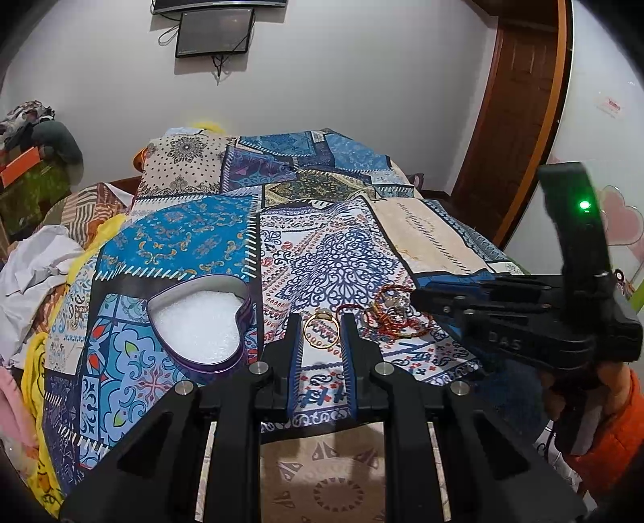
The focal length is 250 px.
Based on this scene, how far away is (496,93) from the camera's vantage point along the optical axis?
1.30m

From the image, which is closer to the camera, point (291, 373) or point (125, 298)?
point (291, 373)

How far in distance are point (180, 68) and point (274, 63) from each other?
21.28 inches

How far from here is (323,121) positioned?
55.31 inches

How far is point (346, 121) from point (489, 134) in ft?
3.96

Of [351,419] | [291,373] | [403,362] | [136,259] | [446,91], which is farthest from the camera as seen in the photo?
[446,91]

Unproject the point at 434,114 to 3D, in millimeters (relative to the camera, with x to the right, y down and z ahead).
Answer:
(882, -1139, 1567)

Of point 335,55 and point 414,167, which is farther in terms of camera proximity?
point 414,167

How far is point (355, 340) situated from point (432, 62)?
2.03 metres

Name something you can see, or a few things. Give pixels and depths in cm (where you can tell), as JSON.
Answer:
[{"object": "heart-shaped tin", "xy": [237, 358], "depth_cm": 16.7}, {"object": "gold ring", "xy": [321, 330]}, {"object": "bedspread", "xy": [330, 249], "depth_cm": 27.6}]

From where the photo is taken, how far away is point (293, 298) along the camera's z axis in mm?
236

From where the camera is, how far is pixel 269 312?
0.784 feet

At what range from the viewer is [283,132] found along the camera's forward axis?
1.37 metres

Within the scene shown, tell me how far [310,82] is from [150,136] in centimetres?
100.5

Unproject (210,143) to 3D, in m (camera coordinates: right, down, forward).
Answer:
(-0.303, -0.312, 0.565)

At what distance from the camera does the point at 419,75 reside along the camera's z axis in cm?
131.0

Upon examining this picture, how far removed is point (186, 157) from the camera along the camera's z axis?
51.0 cm

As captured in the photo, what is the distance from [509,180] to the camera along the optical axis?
4.545 ft
